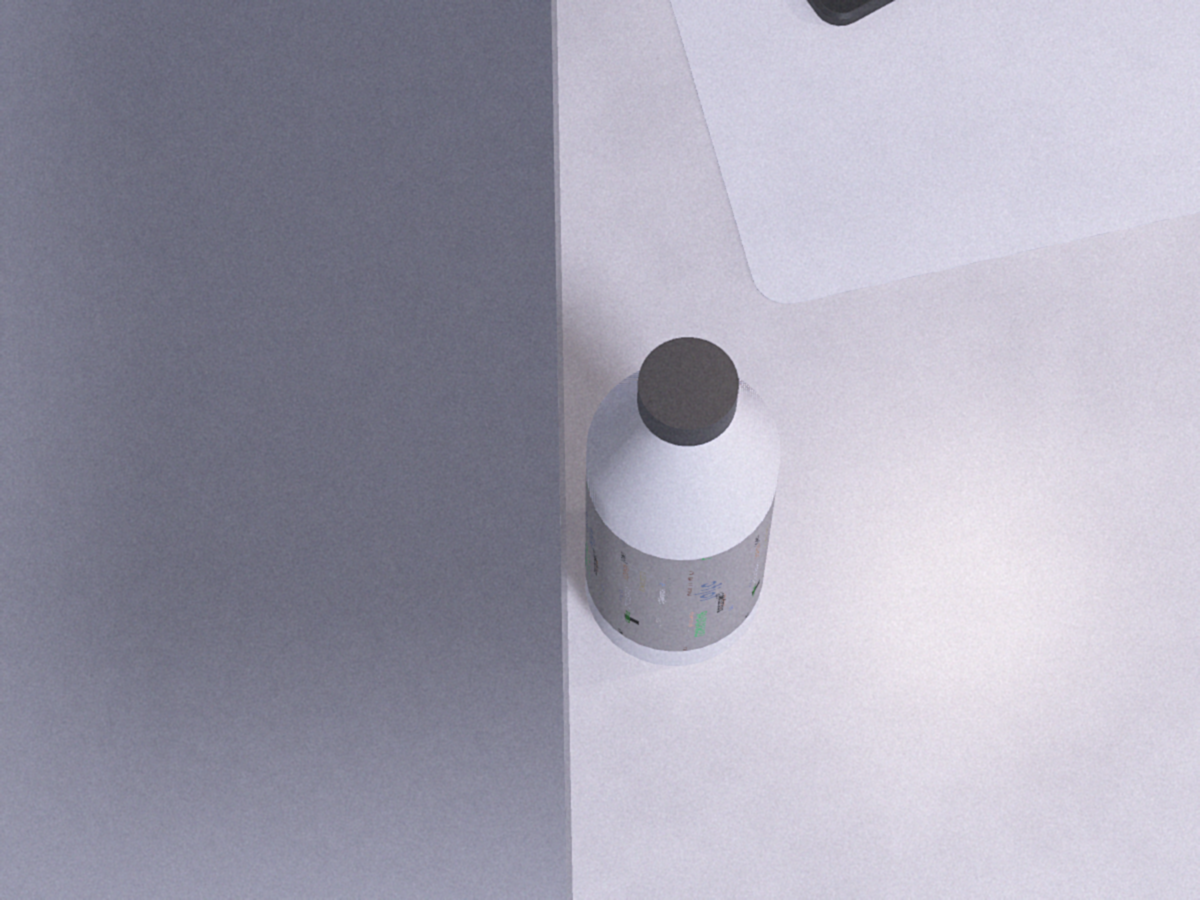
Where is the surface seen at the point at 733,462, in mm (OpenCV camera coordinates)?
(40, 4, 1046)

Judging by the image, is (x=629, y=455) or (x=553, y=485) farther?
(x=553, y=485)

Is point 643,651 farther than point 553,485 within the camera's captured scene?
No

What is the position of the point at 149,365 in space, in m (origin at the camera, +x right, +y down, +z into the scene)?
(-0.272, -0.051, 2.091)

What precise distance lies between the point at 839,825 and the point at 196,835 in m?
0.89

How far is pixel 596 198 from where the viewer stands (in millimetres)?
1235

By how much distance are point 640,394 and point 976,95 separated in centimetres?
28.4

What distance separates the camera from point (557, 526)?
80.80 inches

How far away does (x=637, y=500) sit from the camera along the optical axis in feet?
3.46

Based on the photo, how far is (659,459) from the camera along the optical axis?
104.0 centimetres

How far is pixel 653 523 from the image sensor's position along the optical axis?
1.06m

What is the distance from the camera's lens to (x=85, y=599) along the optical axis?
2.03 meters

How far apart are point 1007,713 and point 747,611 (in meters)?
0.10

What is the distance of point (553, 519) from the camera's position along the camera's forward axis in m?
2.05

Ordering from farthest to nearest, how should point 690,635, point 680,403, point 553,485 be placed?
point 553,485 > point 690,635 > point 680,403

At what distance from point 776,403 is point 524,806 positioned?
81.9 centimetres

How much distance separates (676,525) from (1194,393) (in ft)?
0.80

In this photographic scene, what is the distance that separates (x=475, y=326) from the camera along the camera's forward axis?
6.898ft

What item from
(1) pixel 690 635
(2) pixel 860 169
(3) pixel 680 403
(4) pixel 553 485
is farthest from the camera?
(4) pixel 553 485

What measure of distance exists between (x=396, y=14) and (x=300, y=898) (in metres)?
0.57

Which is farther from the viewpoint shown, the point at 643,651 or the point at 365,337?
the point at 365,337

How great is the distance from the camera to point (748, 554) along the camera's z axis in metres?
1.09

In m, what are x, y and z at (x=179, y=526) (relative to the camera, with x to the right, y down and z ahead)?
(-0.249, 0.045, 2.051)
